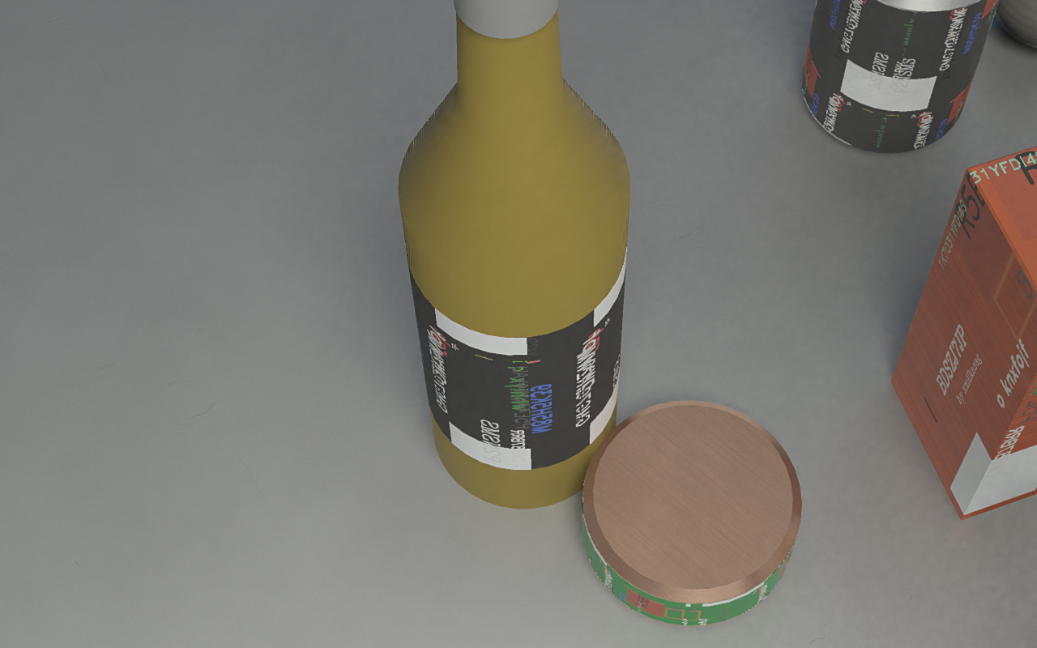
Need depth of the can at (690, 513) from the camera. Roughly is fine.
roughly 28 inches

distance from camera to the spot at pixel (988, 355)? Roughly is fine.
roughly 26 inches

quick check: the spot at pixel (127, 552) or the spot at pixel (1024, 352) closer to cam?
the spot at pixel (1024, 352)

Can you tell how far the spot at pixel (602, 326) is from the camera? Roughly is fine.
roughly 25 inches

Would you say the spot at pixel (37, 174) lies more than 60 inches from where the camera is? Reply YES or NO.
NO

